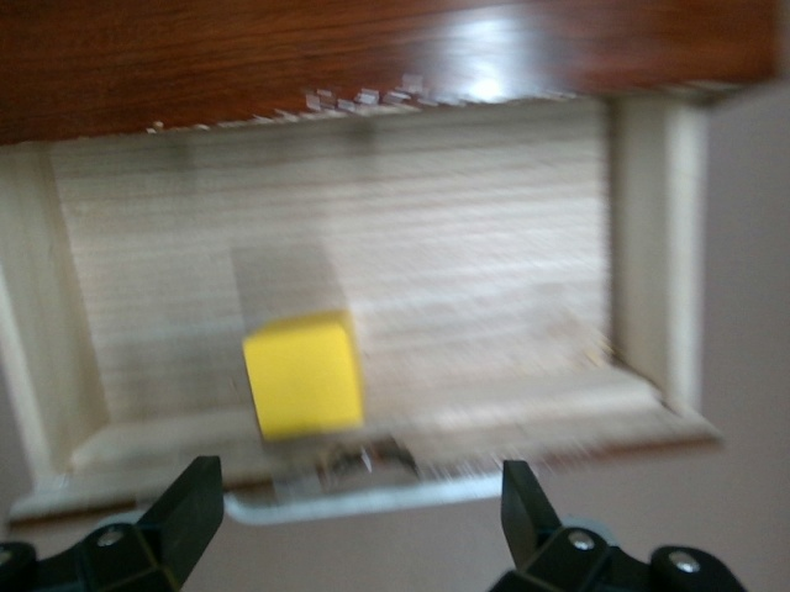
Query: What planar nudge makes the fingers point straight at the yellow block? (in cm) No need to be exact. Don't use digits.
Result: three centimetres to the left; two centimetres up
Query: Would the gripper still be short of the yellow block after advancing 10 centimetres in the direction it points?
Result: no
